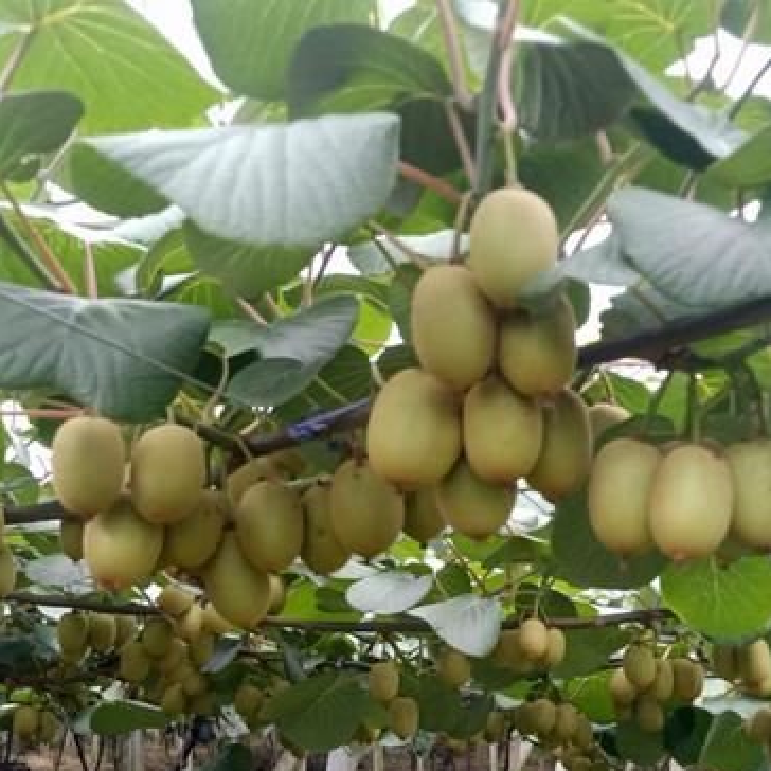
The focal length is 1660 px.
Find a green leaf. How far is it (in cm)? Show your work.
Position in the image: (270, 174)
Edges: (85, 142), (392, 176)
Apparent size = sqrt((392 - 85)**2 + (176 - 142)**2) = 309 px
Real size ~ 15.2 cm
Distance = focal length * real size / apparent size = 1660 * 15.2 / 309 = 81.7 cm
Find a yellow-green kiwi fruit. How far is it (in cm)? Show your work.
Position in the image: (452, 327)
Edges: (439, 265), (467, 388)
Apparent size = sqrt((467 - 439)**2 + (388 - 265)**2) = 126 px
Real size ~ 6.5 cm
Distance = focal length * real size / apparent size = 1660 * 6.5 / 126 = 85.6 cm
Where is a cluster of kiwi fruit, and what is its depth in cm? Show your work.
Position in the image: (483, 380)
Edges: (462, 532), (513, 189)
Apparent size = sqrt((513 - 462)**2 + (532 - 189)**2) = 347 px
Real size ~ 18.3 cm
Distance = focal length * real size / apparent size = 1660 * 18.3 / 347 = 87.5 cm
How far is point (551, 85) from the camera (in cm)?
89.3
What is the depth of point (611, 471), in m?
0.919
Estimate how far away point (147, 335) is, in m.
1.010
